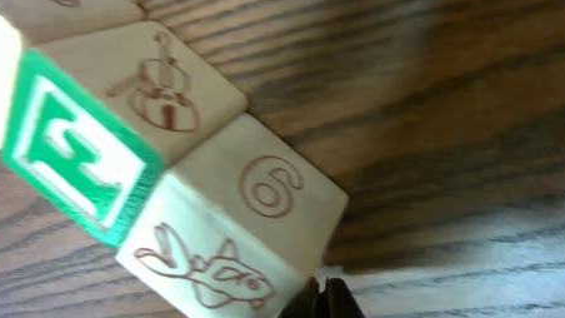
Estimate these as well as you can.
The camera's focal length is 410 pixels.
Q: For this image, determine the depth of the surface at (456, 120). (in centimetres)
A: approximately 7.7 centimetres
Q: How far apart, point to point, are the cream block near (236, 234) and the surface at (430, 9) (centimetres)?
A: approximately 5.2 centimetres
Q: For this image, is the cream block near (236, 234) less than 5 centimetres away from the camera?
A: no
